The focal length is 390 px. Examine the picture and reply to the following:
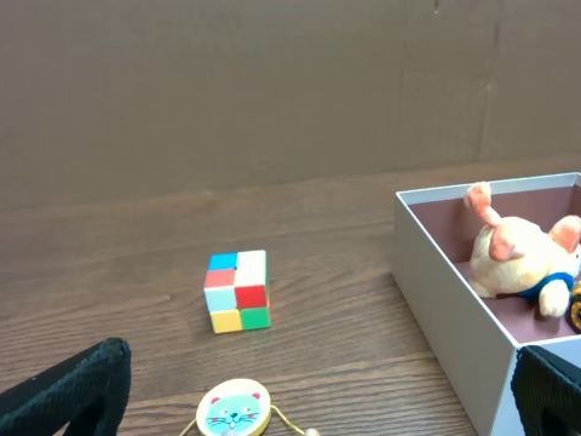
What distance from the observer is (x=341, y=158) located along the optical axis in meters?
0.609

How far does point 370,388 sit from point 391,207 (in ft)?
0.937

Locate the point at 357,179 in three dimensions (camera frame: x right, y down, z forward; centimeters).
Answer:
(10.6, -5.9, 60.8)

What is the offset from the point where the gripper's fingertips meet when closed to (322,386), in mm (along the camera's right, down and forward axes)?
(17, 90, 192)

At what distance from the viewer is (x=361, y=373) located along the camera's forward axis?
294 mm

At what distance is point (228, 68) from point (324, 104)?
142mm

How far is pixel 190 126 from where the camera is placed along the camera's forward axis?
1.857ft

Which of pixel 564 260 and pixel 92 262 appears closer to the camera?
pixel 564 260

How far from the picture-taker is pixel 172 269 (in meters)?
0.436

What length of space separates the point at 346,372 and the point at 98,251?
335 mm

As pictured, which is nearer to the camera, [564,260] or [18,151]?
[564,260]

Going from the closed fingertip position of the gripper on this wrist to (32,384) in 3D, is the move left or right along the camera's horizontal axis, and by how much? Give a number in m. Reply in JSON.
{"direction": "left", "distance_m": 0.053}

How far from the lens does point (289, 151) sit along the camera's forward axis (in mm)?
596

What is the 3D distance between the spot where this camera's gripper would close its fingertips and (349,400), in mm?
207

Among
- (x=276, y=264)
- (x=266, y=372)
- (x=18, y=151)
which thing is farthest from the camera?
(x=18, y=151)

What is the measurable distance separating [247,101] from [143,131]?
150 mm

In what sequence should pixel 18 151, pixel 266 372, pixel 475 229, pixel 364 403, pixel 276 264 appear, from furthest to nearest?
1. pixel 18 151
2. pixel 276 264
3. pixel 475 229
4. pixel 266 372
5. pixel 364 403

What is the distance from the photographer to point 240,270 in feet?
1.102

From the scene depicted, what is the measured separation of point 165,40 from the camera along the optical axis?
0.512 meters

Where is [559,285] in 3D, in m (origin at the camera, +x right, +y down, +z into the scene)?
(0.226, 0.056, 0.309)

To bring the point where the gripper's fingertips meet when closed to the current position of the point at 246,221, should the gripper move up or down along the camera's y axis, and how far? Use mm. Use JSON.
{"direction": "up", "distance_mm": 30}

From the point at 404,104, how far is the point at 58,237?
505mm

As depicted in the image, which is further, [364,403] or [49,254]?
[49,254]

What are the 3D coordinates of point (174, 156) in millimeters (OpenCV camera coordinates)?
(-165, -88, 585)

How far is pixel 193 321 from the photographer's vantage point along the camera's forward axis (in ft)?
1.187

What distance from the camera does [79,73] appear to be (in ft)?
1.712

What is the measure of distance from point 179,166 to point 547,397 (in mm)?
570
